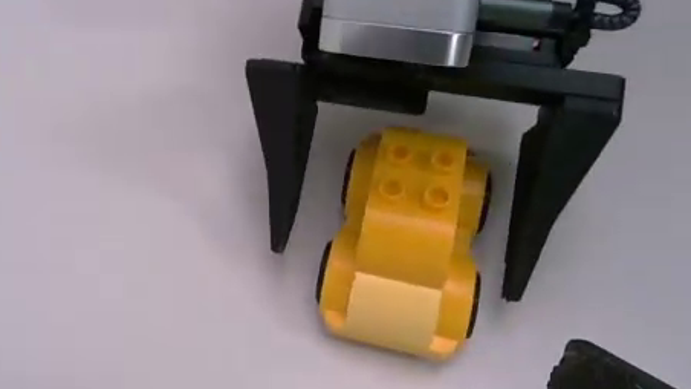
Do you need to move left to be aligned with the car seen at column 408, row 242? Write 1 for yes and 0 for no. Answer: 0
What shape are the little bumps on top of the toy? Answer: They are round, like short cylinders.
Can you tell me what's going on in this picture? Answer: A black gripper with open jaws is positioned around a yellow-orange toy car with black wheels on a plain pale surface, and part of a dark object shows in the bottom right corner.
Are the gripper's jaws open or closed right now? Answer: The jaws are open, with one on each side of the toy.
How deep is the car seen at column 408, row 242 relative to the fingertips, in the gripper's pointing direction (cm)? Just the number. Answer: 10.7
